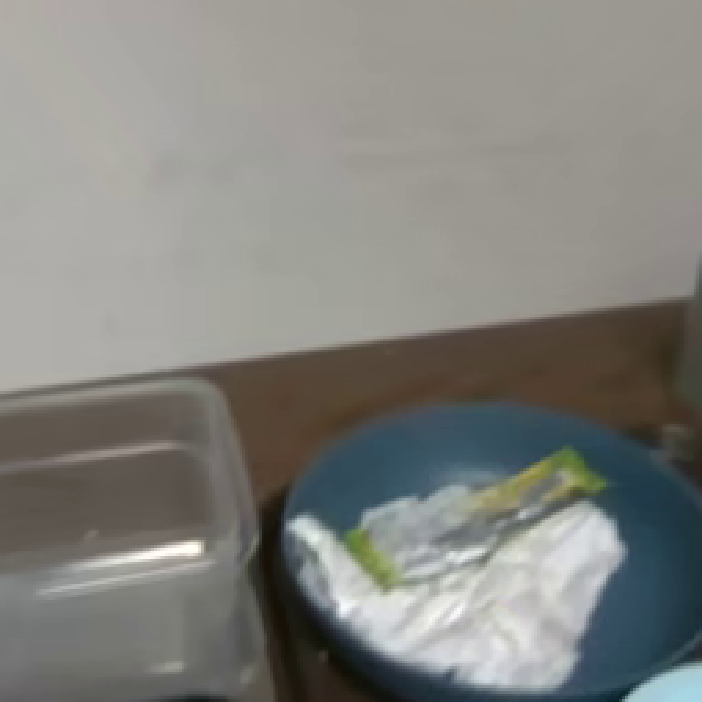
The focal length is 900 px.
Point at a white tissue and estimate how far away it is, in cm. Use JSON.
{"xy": [485, 626], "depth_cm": 39.0}
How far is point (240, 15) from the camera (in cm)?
55.0
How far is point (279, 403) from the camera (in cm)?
60.3
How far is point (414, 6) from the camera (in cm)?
57.7
